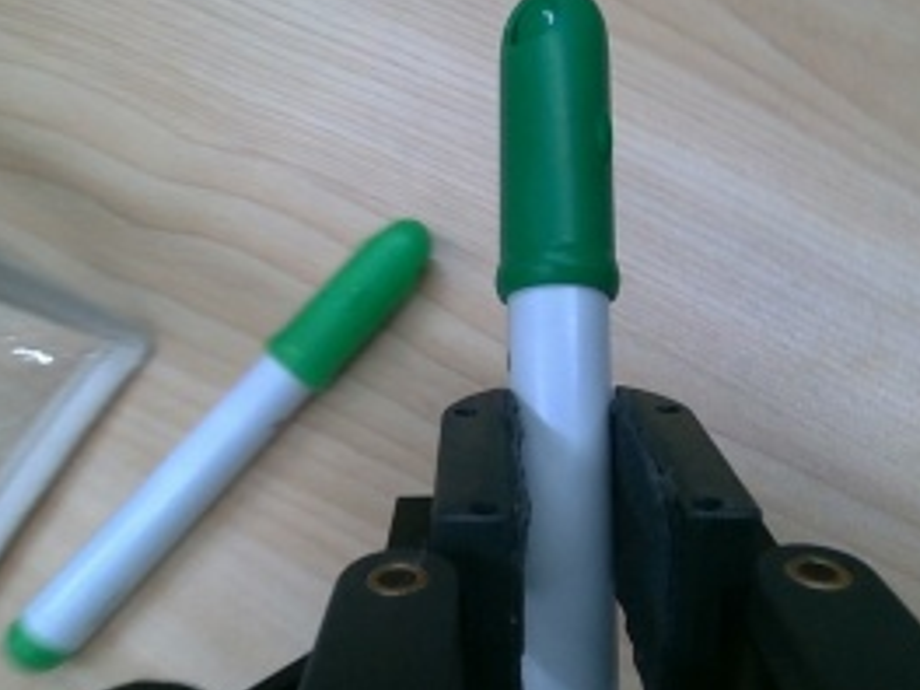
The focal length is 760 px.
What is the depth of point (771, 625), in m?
0.066
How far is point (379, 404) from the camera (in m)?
0.186
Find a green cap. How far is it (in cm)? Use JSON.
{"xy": [365, 292], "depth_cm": 17.8}
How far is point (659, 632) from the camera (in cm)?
7.7
